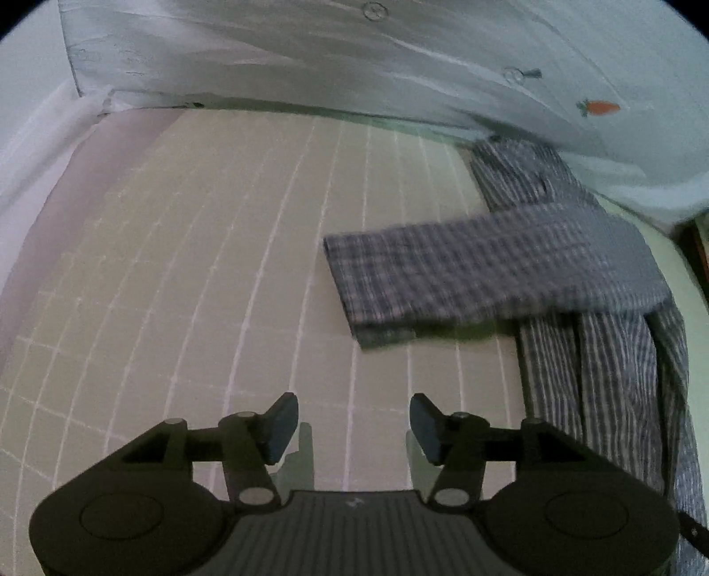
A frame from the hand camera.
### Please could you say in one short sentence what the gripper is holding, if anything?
The gripper is not holding anything.

### How far does the camera sit from the spot at pixel (247, 467)? In millimeters, please. Format: JSON
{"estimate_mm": 67}

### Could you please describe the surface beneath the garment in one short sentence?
It is a beige surface with a grid of pale lines.

### the depth at the spot at pixel (347, 29)? In millimeters, please. Format: JSON
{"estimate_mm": 283}

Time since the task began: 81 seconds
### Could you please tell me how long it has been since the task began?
81 seconds

### Depth of the mat at pixel (199, 265) from the viewer? In millimeters, please. Format: JSON
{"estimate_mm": 227}

### Depth difference? the spot at pixel (401, 140) vs. the spot at pixel (225, 186). In millimeters, please. Format: JSON
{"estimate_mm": 120}

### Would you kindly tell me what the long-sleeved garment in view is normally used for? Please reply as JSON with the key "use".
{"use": "wearing on the upper body"}

